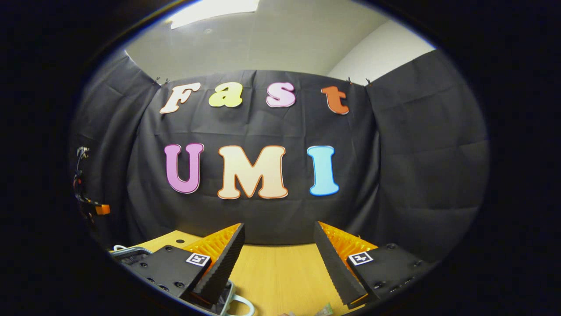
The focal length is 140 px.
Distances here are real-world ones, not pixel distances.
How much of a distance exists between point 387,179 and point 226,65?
2612 mm

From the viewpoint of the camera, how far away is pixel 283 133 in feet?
2.497

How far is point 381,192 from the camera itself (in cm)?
73.7

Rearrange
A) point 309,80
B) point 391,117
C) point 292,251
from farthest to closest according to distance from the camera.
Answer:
point 309,80
point 391,117
point 292,251

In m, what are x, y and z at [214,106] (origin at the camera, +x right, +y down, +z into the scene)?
(-0.404, -0.377, 0.723)

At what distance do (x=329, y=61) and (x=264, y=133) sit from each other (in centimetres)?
194.1

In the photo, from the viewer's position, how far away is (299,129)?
775 millimetres

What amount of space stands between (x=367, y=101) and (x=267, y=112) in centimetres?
81.1

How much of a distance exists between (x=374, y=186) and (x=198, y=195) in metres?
1.060

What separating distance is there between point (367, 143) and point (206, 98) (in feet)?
3.611

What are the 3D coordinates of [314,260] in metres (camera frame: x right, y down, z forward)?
(0.158, 0.530, 0.490)

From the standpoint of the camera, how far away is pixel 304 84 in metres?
0.841

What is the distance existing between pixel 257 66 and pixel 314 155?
202.4 centimetres

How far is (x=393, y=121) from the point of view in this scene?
68.7 centimetres

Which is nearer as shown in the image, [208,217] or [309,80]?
[208,217]

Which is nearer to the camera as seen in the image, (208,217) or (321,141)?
(208,217)

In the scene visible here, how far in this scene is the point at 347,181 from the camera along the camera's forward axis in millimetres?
728

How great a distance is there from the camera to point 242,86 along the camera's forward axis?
77.8cm

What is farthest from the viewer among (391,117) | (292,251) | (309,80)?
(309,80)

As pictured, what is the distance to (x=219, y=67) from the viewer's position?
5.382ft

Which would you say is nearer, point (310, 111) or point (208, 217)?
point (208, 217)

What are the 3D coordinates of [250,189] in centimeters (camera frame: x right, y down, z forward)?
(-14.8, 15.7, 67.5)

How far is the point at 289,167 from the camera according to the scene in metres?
0.722
